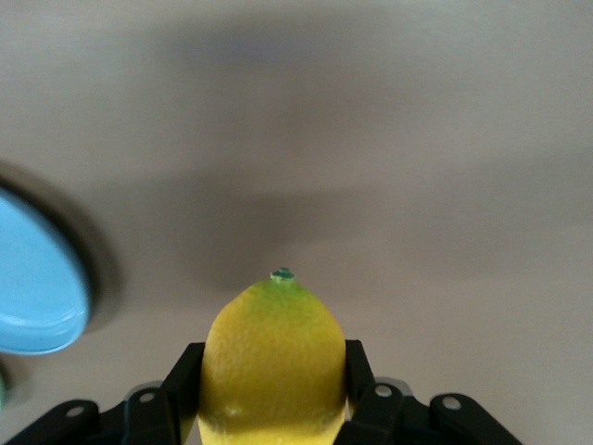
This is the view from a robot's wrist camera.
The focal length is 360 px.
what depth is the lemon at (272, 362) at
About 0.121 meters.

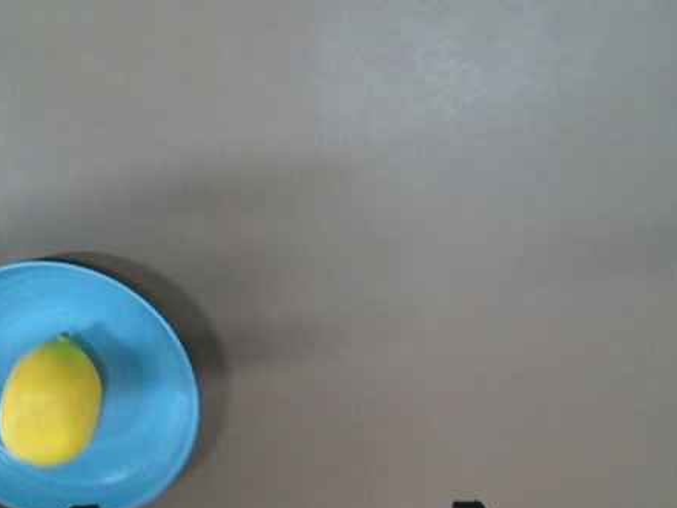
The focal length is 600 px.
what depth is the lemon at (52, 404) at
About 0.373 meters.

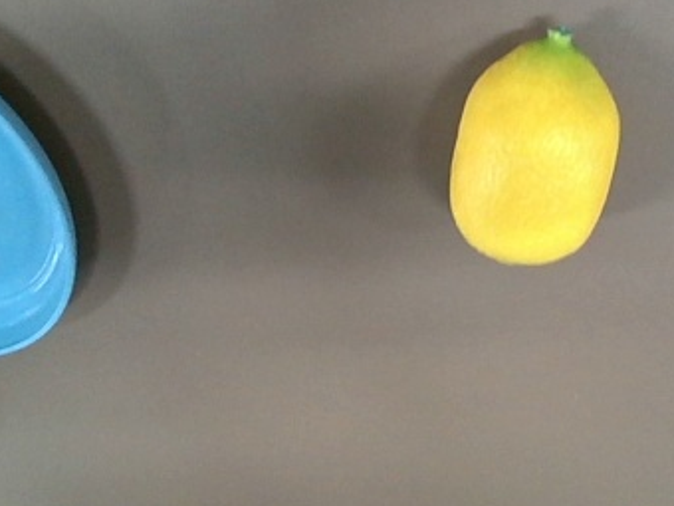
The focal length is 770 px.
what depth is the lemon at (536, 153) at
About 0.254 meters.

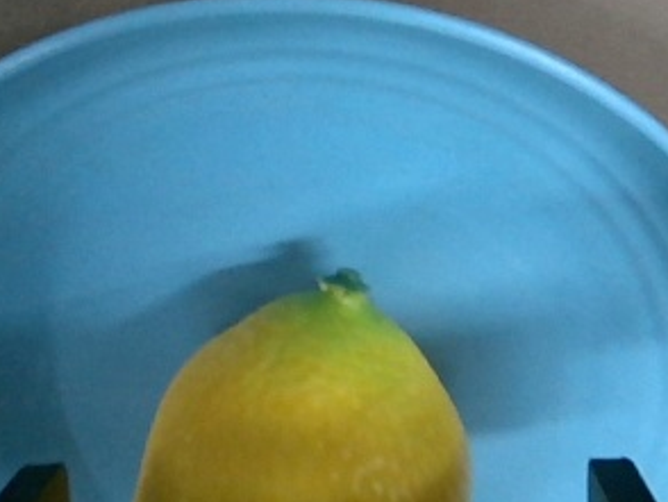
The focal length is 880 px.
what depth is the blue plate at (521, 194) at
About 0.162 meters.

